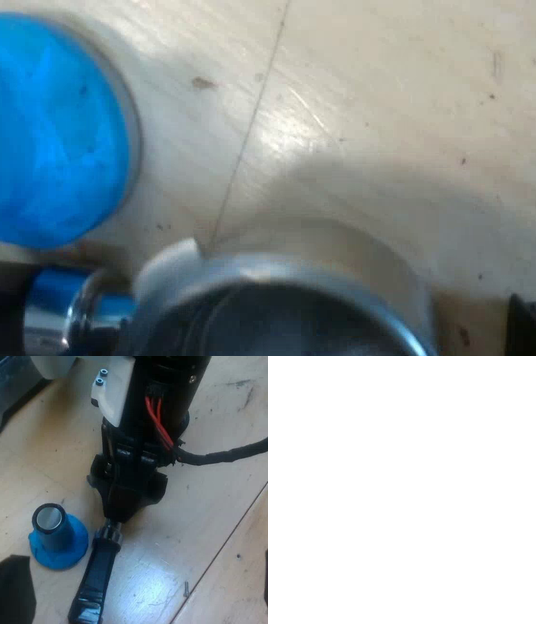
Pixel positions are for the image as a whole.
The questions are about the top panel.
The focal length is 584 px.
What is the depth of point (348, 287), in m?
0.091
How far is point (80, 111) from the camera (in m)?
0.115
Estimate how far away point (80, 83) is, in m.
0.115
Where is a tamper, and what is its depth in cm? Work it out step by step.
Pixel: (52, 134)
Edges: (66, 36), (66, 242)
Span in pixels = 242 - 36 = 206 px
True span ≈ 4.2 cm
Depth = focal length × true span / span in pixels = 584 × 4.2 / 206 = 11.9 cm
